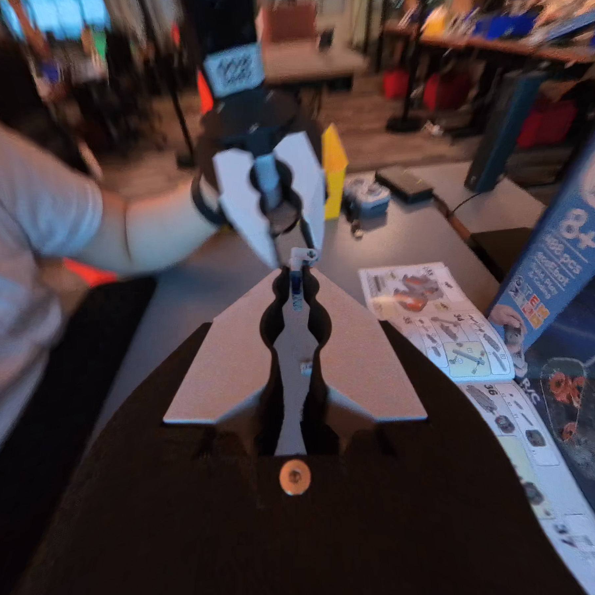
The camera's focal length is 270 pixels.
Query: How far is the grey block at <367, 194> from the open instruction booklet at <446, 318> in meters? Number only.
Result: 0.279
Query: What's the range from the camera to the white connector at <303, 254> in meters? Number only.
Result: 0.148
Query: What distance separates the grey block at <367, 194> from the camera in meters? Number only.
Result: 0.485
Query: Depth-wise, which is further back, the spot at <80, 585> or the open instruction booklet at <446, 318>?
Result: open instruction booklet at <446, 318>
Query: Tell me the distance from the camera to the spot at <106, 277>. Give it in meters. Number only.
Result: 0.797
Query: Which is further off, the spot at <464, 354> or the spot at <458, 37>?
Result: spot at <458, 37>
